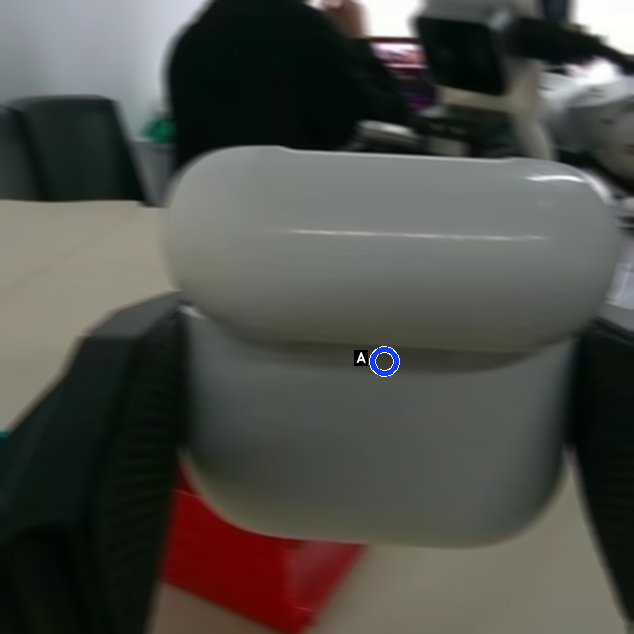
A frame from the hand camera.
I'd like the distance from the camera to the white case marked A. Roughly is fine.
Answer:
Looks like 3 in.
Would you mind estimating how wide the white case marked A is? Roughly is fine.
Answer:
2 in or so.
